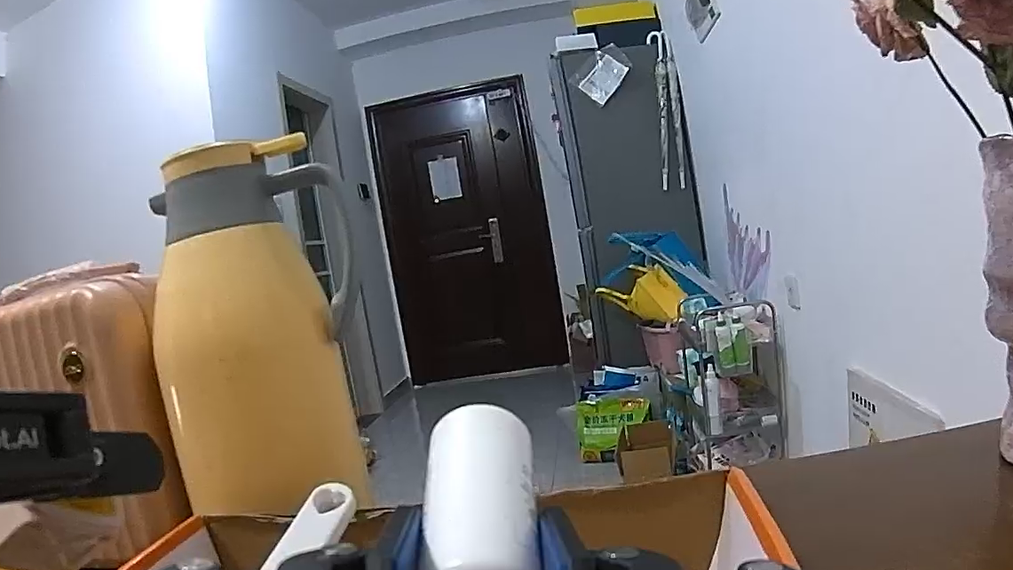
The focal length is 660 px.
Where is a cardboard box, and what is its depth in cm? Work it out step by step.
Location: (646, 445)
Edge pixels: (616, 456), (674, 447)
Size in pixels = √((674 - 616)² + (456 - 447)²) = 59 px
Real size ≈ 18.7 cm
Distance = focal length · real size / size in pixels = 660 · 18.7 / 59 = 209.2 cm
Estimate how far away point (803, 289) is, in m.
1.565
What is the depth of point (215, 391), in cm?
41.8
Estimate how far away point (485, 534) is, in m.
0.124
